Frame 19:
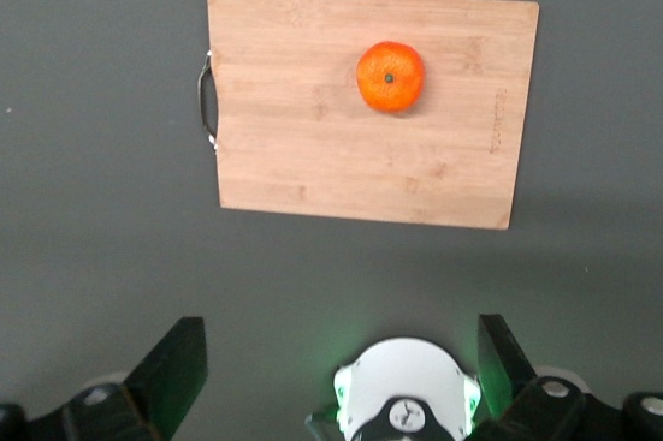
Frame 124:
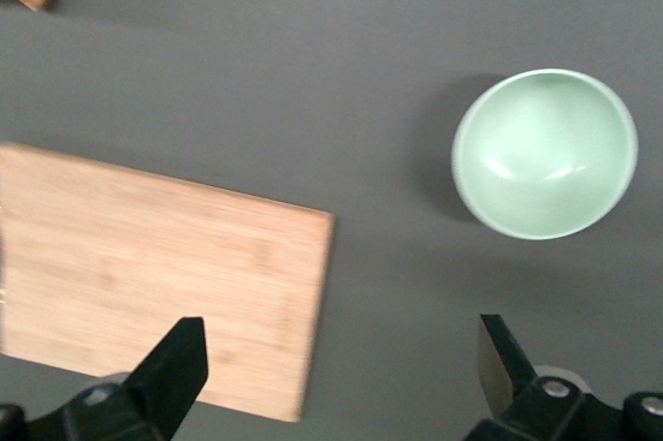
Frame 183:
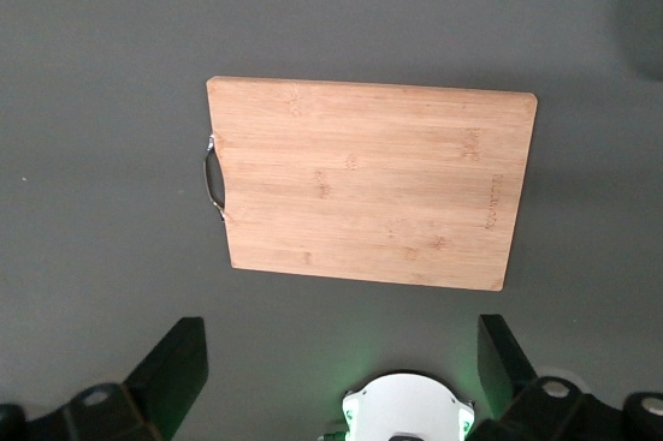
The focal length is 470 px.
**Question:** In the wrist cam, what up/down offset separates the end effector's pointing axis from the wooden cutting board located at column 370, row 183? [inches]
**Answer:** Jog 0.7in up.

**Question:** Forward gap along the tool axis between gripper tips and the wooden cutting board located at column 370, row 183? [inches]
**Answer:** 13.5in or so.

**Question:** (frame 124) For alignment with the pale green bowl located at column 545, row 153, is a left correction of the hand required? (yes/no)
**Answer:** no

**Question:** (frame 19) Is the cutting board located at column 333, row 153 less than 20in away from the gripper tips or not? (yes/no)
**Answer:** yes

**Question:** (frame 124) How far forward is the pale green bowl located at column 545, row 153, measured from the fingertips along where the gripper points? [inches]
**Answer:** About 9.5in.

